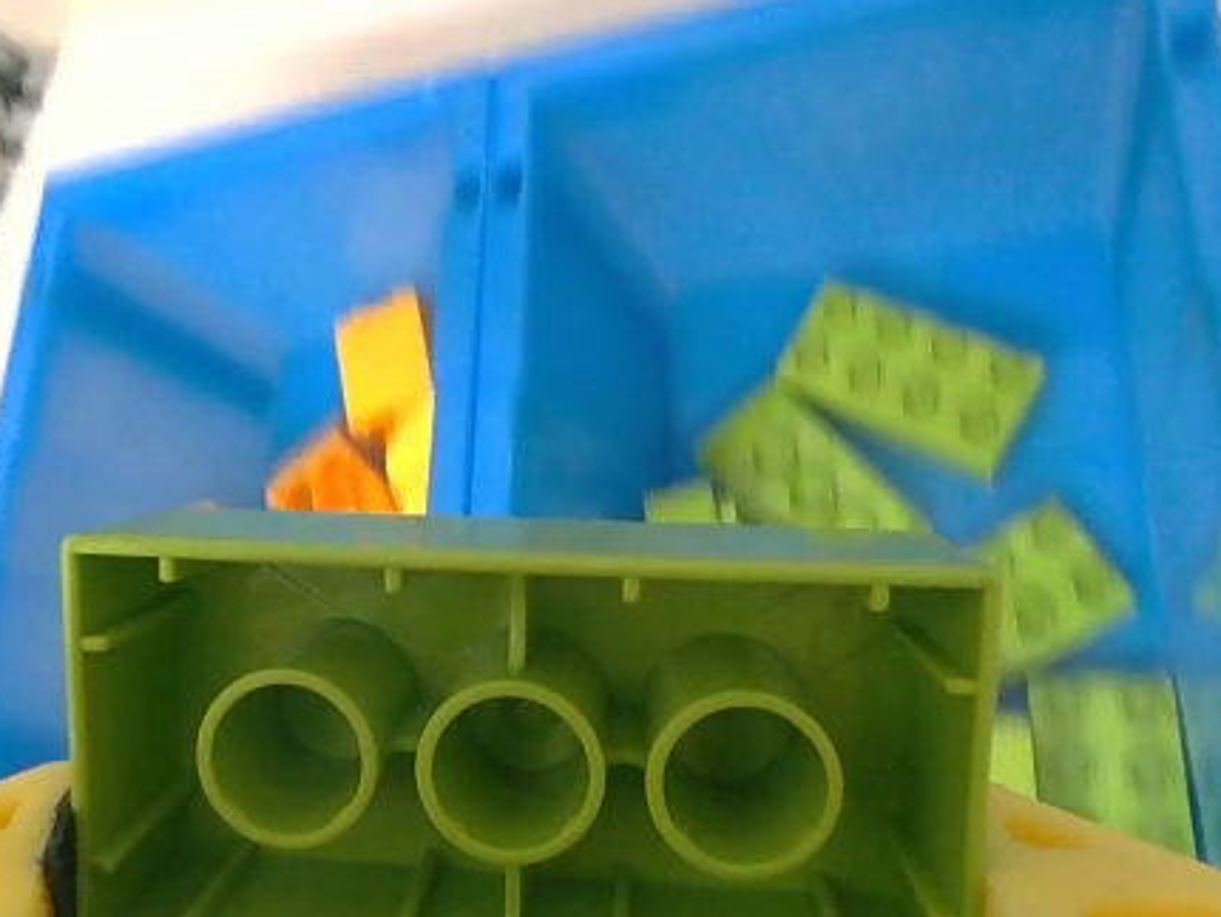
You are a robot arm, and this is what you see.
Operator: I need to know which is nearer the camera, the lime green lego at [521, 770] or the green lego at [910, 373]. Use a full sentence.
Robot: Of the lime green lego at [521, 770] and the green lego at [910, 373], the one in front from the camera's view is the lime green lego.
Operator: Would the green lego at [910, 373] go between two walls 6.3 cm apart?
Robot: yes
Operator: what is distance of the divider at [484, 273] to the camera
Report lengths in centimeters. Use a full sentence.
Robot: Measured from the camera, the divider at [484, 273] is 25.9 cm away.
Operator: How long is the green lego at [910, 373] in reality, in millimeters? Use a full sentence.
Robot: Taking its longest dimension, the green lego at [910, 373] measures about 64 mm.
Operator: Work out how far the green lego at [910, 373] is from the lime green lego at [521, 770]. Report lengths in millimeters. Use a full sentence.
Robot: Taking depth into account, the green lego at [910, 373] and the lime green lego at [521, 770] are 244 mm apart.
